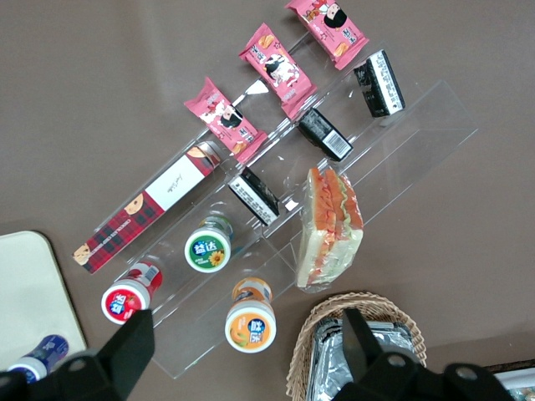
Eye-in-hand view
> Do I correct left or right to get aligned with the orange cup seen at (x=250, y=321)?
Left.
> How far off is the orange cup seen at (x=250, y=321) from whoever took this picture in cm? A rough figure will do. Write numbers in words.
Thirty-four centimetres.
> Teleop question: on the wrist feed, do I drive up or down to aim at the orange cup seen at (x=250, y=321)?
Down.
